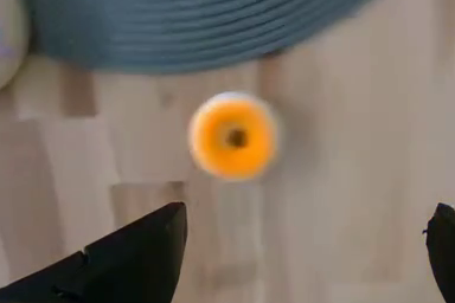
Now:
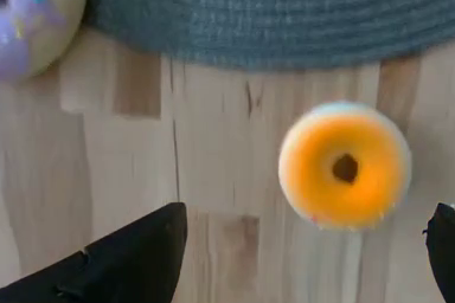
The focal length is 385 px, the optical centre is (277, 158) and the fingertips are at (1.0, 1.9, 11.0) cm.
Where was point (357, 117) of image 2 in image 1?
[242, 102]
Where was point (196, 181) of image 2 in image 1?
[132, 160]
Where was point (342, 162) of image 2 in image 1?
[235, 134]
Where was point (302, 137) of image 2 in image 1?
[204, 120]
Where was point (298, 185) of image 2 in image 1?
[205, 153]
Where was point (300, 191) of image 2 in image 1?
[207, 157]
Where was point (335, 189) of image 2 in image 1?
[233, 153]
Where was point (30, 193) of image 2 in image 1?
[2, 187]
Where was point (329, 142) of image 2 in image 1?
[224, 121]
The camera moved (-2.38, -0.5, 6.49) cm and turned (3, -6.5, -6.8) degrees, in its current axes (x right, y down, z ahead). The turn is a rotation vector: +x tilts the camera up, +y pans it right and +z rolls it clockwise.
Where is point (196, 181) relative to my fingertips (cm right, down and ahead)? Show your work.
In image 1: (132, 160)
Lens distortion: small
Without the rotation = (132, 160) rotated by (-3, 6.5, 6.8) degrees = (179, 166)
Shift in x = 179 − 196 = -17 px
Pixels from centre = 179 − 277 = -98 px
Depth = (focal length × move right − pixels from centre × move ahead) / shift = (385 × (-2.38) − (-98) × 6.49) / (-17) = (-916.3 − (-636.02)) / (-17) = -280.28 / (-17) = 16.5 cm
Right of the camera = (x − centre x) × depth / focal length = (196 − 277) × 16.5 / 385 = -3.5 cm
Down from the camera = (y − centre y) × depth / focal length = (181 − 158) × 16.5 / 385 = 1.0 cm
From the fingertips = (right, down, depth) − fingertips = (-3.5, 1.0, 16.5) − (1.0, 1.9, 11.0) = (-4.5, -0.9, 5.5) cm
Would the fingertips close on that exact spot? no
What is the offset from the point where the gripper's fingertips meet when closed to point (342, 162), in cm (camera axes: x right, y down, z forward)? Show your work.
In image 1: (235, 134)
Lens distortion: small
Without the rotation = (235, 134) rotated by (-3, 6.5, 6.8) degrees = (281, 152)
Shift in x = 281 − 342 = -61 px
Pixels from centre = 281 − 277 = 4 px
Depth = (focal length × move right − pixels from centre × move ahead) / shift = (385 × (-2.38) − 4 × 6.49) / (-61) = (-916.3 − 25.96) / (-61) = -942.26 / (-61) = 15.4 cm
Right of the camera = (x − centre x) × depth / focal length = (342 − 277) × 15.4 / 385 = 2.6 cm
Down from the camera = (y − centre y) × depth / focal length = (162 − 158) × 15.4 / 385 = 0.2 cm
From the fingertips = (right, down, depth) − fingertips = (2.6, 0.2, 15.4) − (1.0, 1.9, 11.0) = (1.6, -1.7, 4.4) cm
Would the fingertips close on that exact spot? no
